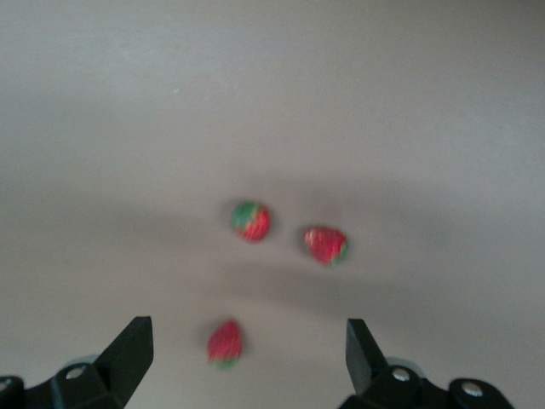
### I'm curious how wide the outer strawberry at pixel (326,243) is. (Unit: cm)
3.2 centimeters.

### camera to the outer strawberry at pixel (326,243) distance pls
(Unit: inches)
10.4 inches.

